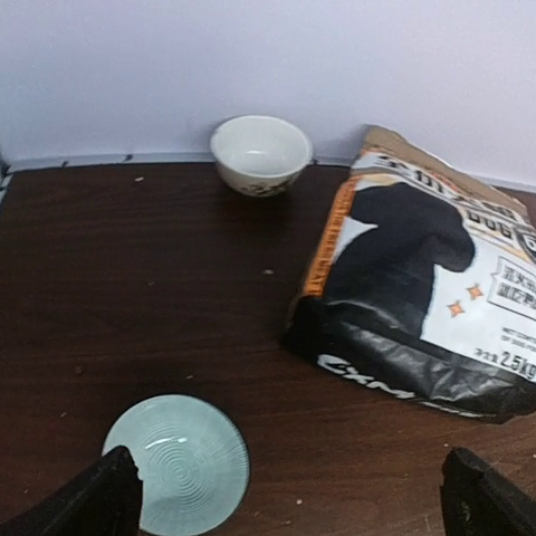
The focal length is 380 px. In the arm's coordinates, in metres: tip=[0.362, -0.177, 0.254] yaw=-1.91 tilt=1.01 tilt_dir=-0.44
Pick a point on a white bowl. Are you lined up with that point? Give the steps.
White bowl: pixel (261, 151)
Where the gripper would land if it went straight down: (246, 489)
Offset right in the image: about -0.009 m (as if seen from straight overhead; perspective puts the point's pixel right of the landing spot)
Offset up in the image: about 0.391 m
Image right, in the arm's axes = (cos(yaw), sin(yaw)) = (cos(-1.91), sin(-1.91)) = (-0.333, -0.943)
Image up, in the arm's axes = (-sin(yaw), cos(yaw)) = (0.943, -0.333)
Move = offset right * image right + offset up * image up = -0.009 * (-0.333, -0.943) + 0.391 * (0.943, -0.333) = (0.372, -0.122) m
Goal = tip + move = (0.362, -0.177) + (0.372, -0.122) = (0.734, -0.299) m
Distance to move = sqrt(0.372^2 + (-0.122)^2) = 0.391 m
Lined up (within 0.02 m)? 0.391 >= 0.02, so no
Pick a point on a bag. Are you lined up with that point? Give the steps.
Bag: pixel (420, 304)
Where the gripper would land if it went straight down: (246, 489)
Offset right in the image: about 0.127 m
Offset up in the image: about 0.137 m
Image right, in the arm's axes = (cos(yaw), sin(yaw)) = (cos(-1.91), sin(-1.91)) = (-0.333, -0.943)
Image up, in the arm's axes = (-sin(yaw), cos(yaw)) = (0.943, -0.333)
Move = offset right * image right + offset up * image up = 0.127 * (-0.333, -0.943) + 0.137 * (0.943, -0.333) = (0.087, -0.165) m
Goal = tip + move = (0.362, -0.177) + (0.087, -0.165) = (0.449, -0.342) m
Distance to move = sqrt(0.087^2 + (-0.165)^2) = 0.187 m
Lined up (within 0.02 m)? 0.187 >= 0.02, so no
